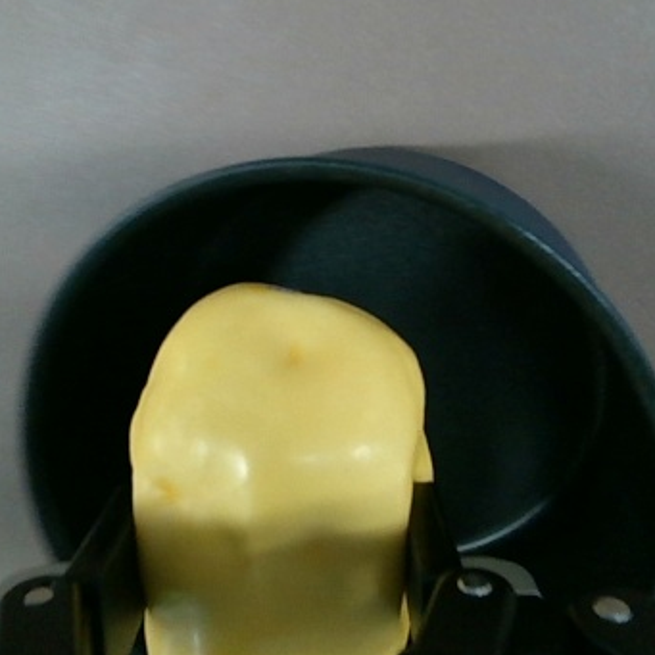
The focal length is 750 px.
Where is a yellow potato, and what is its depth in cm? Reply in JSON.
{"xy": [279, 448], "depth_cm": 14.1}
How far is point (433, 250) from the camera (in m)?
0.244
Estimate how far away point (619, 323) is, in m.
0.155
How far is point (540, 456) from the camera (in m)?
0.250
